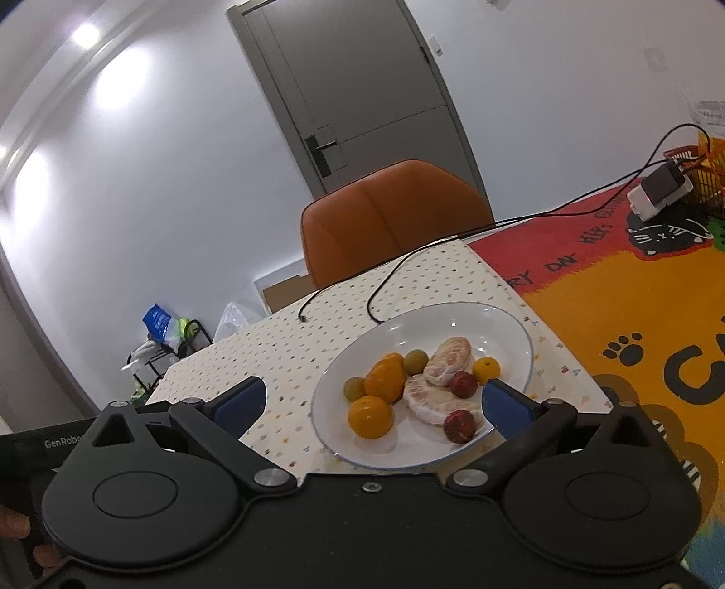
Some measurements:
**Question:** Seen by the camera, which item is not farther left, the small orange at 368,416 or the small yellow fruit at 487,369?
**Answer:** the small yellow fruit

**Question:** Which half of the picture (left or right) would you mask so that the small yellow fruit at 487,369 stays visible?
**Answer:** left

